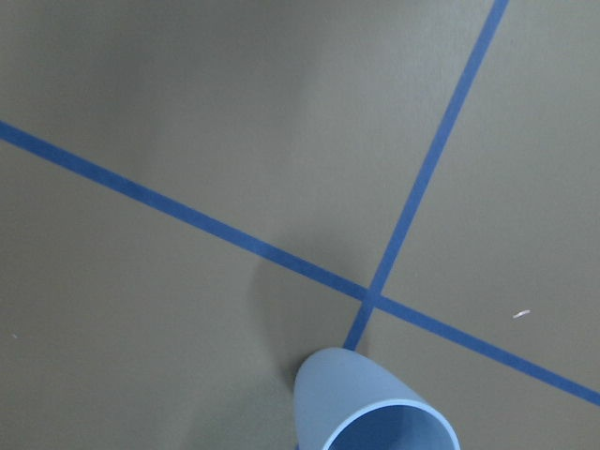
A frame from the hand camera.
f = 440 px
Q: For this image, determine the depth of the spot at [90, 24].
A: The camera is 26.4 centimetres from the spot at [90, 24].
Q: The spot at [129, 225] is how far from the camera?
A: Close to 27.9 centimetres.
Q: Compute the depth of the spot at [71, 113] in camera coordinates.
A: Estimated at 26.7 centimetres.
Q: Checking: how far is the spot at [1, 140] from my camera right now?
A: It's about 26.1 centimetres away.
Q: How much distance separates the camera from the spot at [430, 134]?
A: Somewhere near 31.3 centimetres.
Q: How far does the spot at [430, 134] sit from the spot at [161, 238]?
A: About 20.0 centimetres.
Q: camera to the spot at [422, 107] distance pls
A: Somewhere near 31.0 centimetres.
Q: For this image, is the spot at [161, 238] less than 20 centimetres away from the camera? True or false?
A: False
